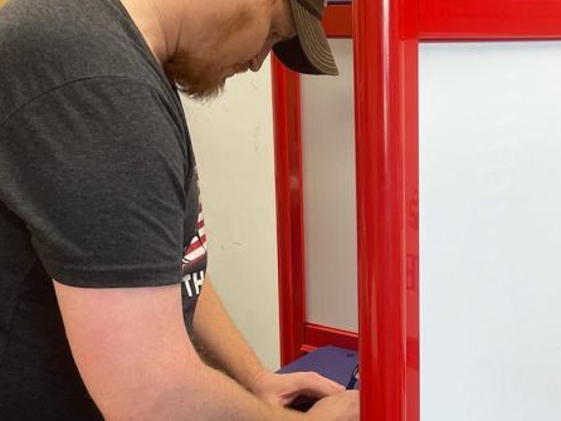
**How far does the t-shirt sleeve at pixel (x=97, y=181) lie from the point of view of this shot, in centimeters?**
The camera is 119.6 cm from the t-shirt sleeve at pixel (x=97, y=181).

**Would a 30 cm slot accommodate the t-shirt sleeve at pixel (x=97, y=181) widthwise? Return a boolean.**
True

